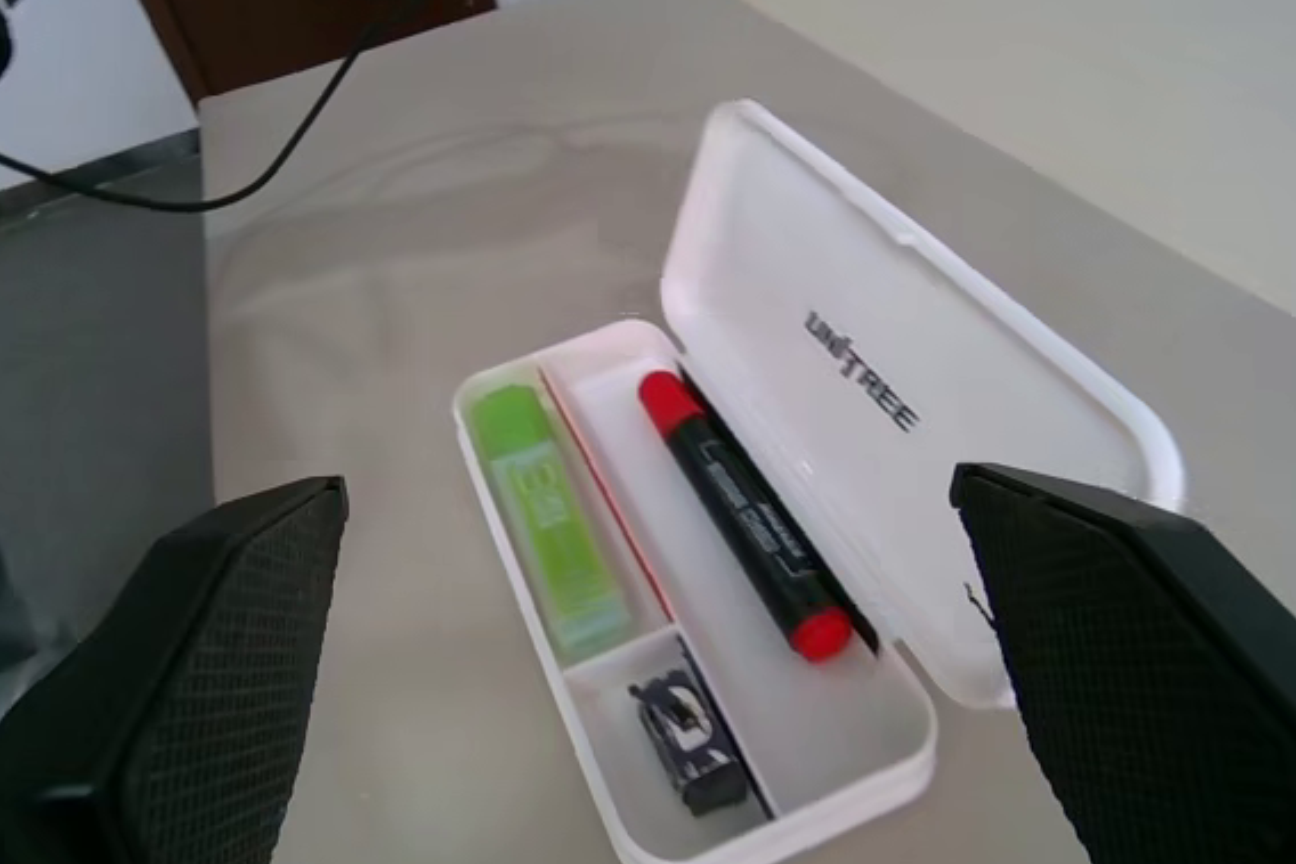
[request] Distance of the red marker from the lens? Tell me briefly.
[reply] About 9.8 in from the camera.
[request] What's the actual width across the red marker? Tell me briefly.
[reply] The red marker: about 0.7 in.
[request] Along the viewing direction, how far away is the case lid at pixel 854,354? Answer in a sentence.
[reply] It's roughly 9.9 in from the lens.
